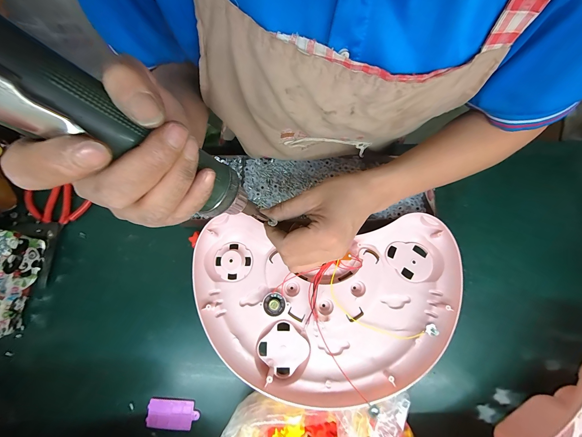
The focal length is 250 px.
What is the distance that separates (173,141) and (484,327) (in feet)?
1.578

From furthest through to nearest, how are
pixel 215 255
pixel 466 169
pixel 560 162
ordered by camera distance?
pixel 560 162 → pixel 215 255 → pixel 466 169

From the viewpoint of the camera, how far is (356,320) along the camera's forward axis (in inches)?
12.87

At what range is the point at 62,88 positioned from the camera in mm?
106

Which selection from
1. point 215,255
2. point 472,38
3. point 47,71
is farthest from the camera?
point 215,255

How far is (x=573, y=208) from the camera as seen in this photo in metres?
0.414

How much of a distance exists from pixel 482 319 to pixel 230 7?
49.9cm

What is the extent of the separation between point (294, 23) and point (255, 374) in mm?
357

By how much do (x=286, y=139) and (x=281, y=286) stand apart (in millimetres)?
184

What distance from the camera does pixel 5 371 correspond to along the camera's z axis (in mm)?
360

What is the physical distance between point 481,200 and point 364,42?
0.361 metres

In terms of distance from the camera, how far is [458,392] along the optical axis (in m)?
0.351

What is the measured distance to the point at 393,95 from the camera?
20.7 cm

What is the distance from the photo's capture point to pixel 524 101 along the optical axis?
0.778ft

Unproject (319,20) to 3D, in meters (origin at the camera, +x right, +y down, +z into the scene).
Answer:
(0.021, -0.141, 0.177)

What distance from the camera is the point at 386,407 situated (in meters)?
0.287

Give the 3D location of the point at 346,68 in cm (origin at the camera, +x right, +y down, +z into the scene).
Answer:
(4.3, -11.6, 19.2)

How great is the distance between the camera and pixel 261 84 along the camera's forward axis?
8.51 inches

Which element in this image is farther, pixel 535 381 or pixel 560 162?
pixel 560 162

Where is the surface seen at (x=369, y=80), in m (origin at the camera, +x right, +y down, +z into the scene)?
(0.063, -0.110, 0.197)

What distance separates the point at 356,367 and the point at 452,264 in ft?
0.605

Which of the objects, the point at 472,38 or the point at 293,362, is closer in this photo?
the point at 472,38

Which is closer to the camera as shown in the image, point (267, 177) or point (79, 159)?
point (79, 159)
